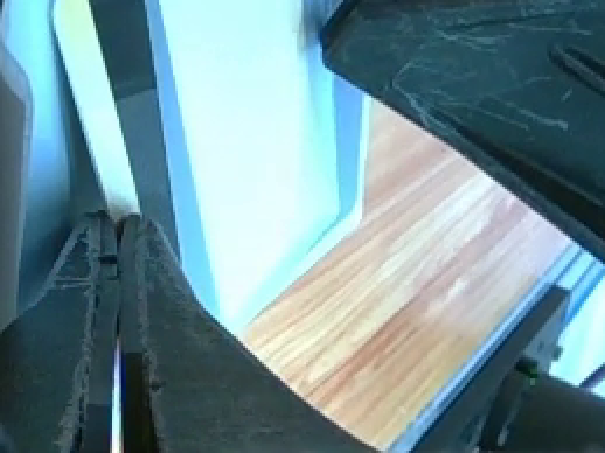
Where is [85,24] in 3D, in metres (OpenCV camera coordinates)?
(-0.027, -0.025, 0.123)

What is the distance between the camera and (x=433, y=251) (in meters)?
0.349

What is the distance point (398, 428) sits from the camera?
39.1 centimetres

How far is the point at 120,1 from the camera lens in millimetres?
129

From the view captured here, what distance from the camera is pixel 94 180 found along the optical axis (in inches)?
5.38

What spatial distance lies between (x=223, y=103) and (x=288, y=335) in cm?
10.9

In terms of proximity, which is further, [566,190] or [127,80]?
[566,190]

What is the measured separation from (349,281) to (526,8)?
0.133 meters

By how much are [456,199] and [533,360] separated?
17.9 centimetres

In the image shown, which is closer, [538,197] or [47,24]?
[47,24]

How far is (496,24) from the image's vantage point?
0.547ft

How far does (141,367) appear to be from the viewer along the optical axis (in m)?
0.091

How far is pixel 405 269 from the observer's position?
1.072 ft

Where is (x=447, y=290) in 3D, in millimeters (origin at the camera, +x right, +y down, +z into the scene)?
(50, 22, 384)

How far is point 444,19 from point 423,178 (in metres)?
0.147

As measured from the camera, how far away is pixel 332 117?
0.652 ft

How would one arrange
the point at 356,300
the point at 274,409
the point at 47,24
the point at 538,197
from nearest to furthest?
the point at 274,409, the point at 47,24, the point at 538,197, the point at 356,300

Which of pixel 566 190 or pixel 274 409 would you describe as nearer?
pixel 274 409

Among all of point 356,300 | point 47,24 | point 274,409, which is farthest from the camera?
point 356,300

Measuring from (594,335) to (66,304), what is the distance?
568 millimetres

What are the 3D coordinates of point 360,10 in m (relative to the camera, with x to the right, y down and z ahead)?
(0.009, -0.036, 0.171)

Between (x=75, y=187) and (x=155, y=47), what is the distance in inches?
0.90

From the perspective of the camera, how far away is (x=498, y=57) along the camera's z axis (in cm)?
17.1
